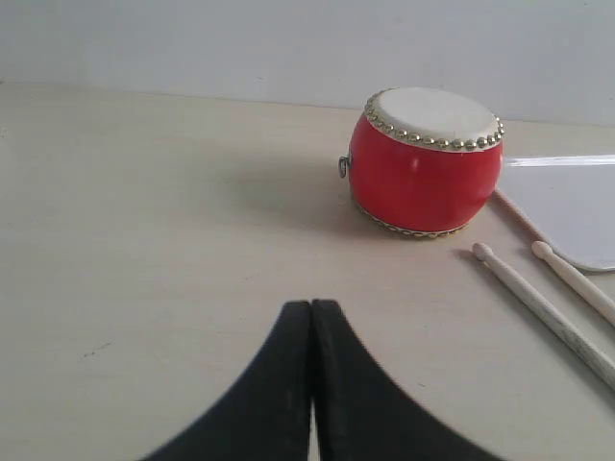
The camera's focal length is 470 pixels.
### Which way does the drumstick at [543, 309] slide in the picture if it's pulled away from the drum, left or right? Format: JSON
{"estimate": "right"}

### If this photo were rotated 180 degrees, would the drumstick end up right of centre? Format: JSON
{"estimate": "no"}

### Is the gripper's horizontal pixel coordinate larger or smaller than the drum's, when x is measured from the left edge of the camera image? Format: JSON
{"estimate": "smaller"}

